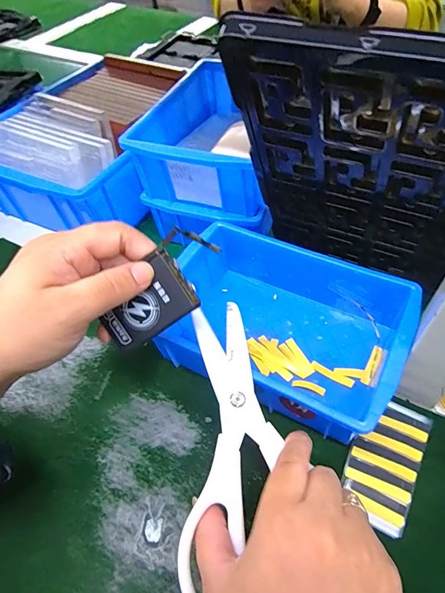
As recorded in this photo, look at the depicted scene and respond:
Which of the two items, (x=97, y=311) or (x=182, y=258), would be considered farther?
(x=182, y=258)

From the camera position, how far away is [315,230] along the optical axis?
357 mm

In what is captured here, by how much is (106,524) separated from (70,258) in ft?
0.62

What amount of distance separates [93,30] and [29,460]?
1085 mm

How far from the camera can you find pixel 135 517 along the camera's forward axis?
251 mm

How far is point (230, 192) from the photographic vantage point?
1.137ft

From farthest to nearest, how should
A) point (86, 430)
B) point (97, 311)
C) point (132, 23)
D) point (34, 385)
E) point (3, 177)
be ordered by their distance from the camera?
point (132, 23)
point (3, 177)
point (34, 385)
point (86, 430)
point (97, 311)

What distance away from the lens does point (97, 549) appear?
0.24 metres

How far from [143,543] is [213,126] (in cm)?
45.5

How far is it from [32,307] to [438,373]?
0.844 feet

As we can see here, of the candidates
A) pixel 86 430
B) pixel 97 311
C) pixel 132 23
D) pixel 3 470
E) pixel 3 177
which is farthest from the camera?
pixel 132 23

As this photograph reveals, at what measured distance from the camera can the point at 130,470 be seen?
0.27 m

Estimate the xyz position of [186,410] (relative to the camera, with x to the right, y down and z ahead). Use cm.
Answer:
(-2.9, 9.8, 30.0)

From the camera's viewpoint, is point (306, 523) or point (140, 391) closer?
point (306, 523)

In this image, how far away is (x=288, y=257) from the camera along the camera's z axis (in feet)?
1.07

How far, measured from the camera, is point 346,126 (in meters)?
0.23

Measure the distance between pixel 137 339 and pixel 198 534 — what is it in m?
0.12

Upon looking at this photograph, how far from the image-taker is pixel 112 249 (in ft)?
0.72

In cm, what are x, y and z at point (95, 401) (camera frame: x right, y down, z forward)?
(-10.8, 9.2, 31.6)

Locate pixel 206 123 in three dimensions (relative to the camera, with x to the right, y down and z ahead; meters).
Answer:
(-0.016, -0.210, 0.466)

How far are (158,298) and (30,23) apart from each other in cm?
108.9

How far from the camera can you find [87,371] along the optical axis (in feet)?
1.10
